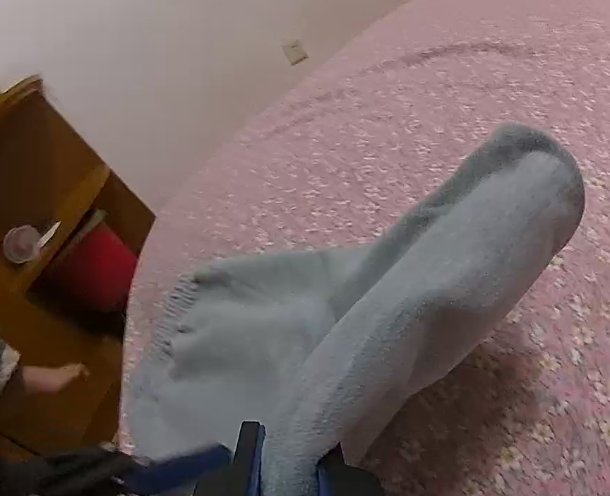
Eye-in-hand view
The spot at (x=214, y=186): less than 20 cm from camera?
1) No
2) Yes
1
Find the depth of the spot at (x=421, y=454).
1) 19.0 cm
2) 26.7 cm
1
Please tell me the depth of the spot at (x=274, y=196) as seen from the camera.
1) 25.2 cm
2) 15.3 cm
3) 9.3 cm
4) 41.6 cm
4
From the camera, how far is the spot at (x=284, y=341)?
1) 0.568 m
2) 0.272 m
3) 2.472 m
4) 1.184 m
2
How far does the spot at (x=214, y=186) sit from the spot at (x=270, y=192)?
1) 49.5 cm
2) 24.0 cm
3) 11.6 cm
3
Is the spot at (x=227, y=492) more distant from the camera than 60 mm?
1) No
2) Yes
2
